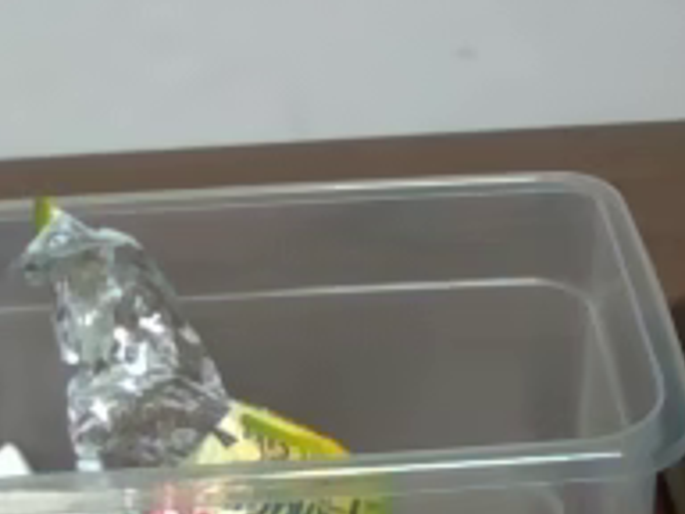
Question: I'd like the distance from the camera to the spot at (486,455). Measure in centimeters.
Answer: 22.5

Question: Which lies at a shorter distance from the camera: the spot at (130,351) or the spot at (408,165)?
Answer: spot at (130,351)

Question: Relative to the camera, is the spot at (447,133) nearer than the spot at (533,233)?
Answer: no

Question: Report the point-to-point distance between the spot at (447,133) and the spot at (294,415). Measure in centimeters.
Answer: 28.3

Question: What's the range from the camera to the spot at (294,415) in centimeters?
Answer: 37.3

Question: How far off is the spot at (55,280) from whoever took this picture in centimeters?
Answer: 33.6

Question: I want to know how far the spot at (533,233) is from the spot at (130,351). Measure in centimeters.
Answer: 12.2

